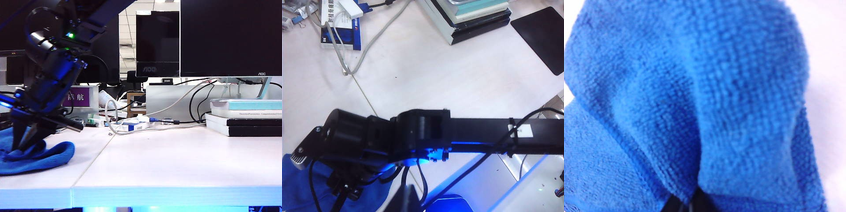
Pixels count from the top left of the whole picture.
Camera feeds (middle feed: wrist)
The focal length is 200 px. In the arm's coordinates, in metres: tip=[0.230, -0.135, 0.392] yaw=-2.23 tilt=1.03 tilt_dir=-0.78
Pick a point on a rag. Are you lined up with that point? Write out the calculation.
Rag: at (299, 186)
Spot straight below the gripper: (381, 210)
Error right in the image: about -0.157 m
Error up in the image: about 0.034 m
Image right, in the arm's axes = (cos(yaw), sin(yaw)) = (cos(-2.23), sin(-2.23)) = (-0.612, -0.790)
Image up, in the arm's axes = (-sin(yaw), cos(yaw)) = (0.790, -0.612)
Move = error right * image right + error up * image up = -0.157 * (-0.612, -0.790) + 0.034 * (0.790, -0.612) = (0.123, 0.103) m
Target = tip + move = (0.230, -0.135) + (0.123, 0.103) = (0.353, -0.032) m
Length of the move = sqrt(0.123^2 + 0.103^2) = 0.160 m
Lined up (within 0.02 m)? 0.160 >= 0.02, so no
